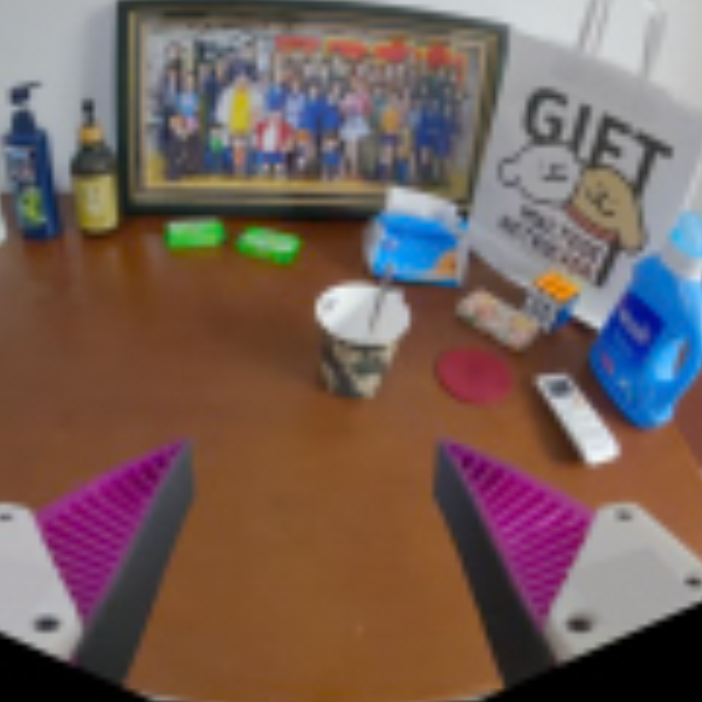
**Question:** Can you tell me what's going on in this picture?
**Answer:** An open robotic gripper with purple ribbed fingers faces a brown tabletop holding a patterned cup, bottles, a remote, a gift bag, a framed group picture and other small items.

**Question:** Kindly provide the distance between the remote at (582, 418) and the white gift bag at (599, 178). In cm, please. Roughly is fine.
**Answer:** 31

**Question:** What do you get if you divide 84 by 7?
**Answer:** 12

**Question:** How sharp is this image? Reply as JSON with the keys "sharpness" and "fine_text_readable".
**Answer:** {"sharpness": "blurry", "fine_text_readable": false}

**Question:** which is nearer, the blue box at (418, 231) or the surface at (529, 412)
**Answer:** surface at (529, 412)

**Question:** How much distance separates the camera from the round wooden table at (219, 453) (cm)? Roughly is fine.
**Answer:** 48

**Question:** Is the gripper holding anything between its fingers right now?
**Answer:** No, it's empty.

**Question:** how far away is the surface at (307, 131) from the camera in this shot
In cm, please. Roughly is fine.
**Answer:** 74

